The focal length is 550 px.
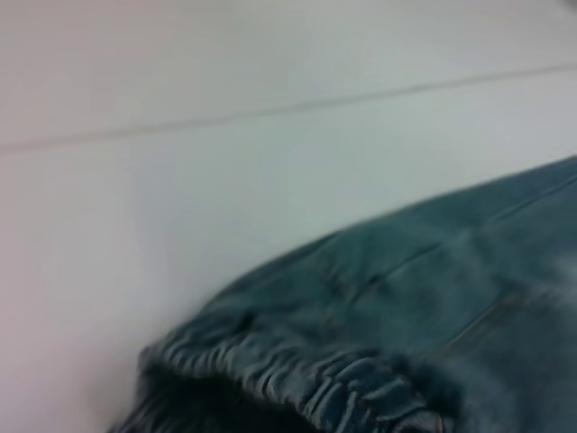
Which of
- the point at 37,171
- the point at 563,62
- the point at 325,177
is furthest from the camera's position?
the point at 563,62

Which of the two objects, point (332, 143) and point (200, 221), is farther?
point (332, 143)

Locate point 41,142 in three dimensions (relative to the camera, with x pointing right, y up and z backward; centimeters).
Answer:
(-14.7, 4.7, -34.0)

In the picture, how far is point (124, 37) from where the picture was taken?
44.4 centimetres

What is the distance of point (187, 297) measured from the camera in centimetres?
28.9

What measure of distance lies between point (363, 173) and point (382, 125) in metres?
0.071

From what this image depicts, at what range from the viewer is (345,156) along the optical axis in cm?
41.2

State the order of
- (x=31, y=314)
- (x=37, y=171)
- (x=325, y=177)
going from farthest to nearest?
(x=325, y=177), (x=37, y=171), (x=31, y=314)

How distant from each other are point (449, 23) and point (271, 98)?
0.317 m

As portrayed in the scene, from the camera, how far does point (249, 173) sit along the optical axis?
0.370 m

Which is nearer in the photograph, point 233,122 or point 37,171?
point 37,171

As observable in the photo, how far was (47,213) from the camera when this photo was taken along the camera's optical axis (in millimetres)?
304

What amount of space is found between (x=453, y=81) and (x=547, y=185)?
149 mm

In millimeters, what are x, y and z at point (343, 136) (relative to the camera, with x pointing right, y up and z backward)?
(47, 64, -429)

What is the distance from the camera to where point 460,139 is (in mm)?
471

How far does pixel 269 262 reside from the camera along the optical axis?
311 millimetres

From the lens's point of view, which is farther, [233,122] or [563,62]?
[563,62]

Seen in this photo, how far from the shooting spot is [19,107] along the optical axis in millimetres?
356

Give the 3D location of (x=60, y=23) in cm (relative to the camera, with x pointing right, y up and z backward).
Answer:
(-17.4, 15.3, -43.5)

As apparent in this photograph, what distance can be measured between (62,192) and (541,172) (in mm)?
373

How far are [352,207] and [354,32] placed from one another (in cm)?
26.6

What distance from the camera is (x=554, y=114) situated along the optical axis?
1.807ft

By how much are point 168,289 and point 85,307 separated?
0.042 m
